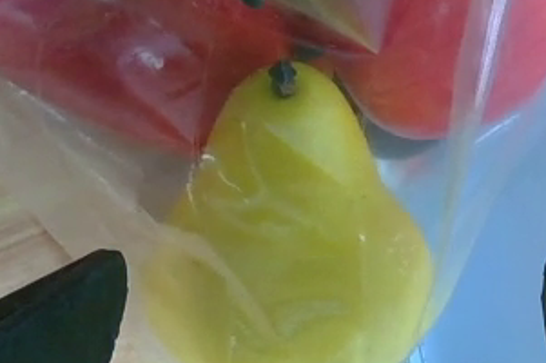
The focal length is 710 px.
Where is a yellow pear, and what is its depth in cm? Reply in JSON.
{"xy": [294, 256], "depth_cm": 15.4}
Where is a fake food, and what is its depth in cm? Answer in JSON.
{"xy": [95, 48], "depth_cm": 15.3}
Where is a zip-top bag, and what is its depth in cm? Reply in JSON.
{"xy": [58, 184], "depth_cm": 20.8}
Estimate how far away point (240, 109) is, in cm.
15.0
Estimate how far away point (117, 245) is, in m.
0.22
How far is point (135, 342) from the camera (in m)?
0.23
